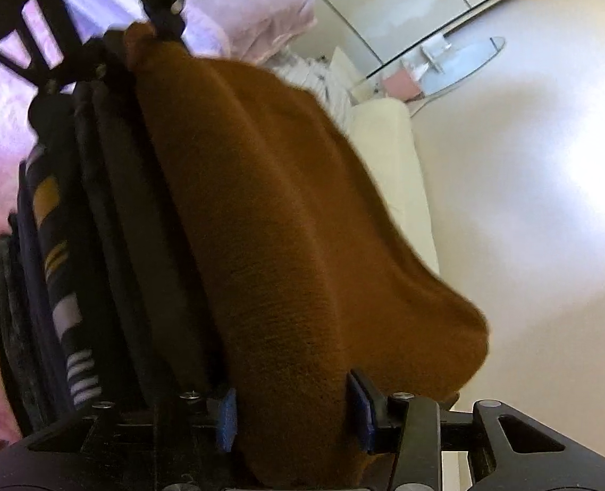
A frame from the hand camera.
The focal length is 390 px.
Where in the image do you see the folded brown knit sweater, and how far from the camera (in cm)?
(278,234), 12.4 cm

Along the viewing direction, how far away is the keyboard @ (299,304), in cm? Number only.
Not in this picture

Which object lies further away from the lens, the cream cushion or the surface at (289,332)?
cream cushion

